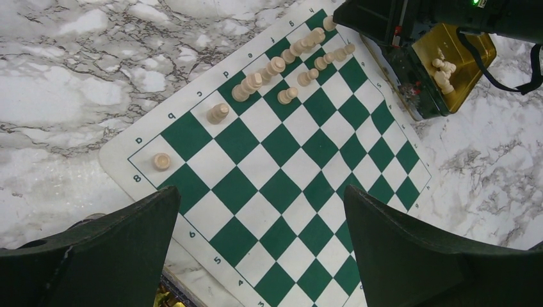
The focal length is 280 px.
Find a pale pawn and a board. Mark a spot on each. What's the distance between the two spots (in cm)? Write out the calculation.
Pale pawn: pixel (287, 95), depth ~ 30.6 cm
Board: pixel (262, 169), depth ~ 30.7 cm
Difference across the image ~ 8.6 cm
Depth difference = 30.7 - 30.6 = 0.1 cm
Total distance = sqrt(difference across the image**2 + depth difference**2) = sqrt(8.6**2 + 0.1**2) = 8.6 cm
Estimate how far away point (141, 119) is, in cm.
25.9
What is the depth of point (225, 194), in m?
0.288
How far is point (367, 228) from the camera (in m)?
0.113
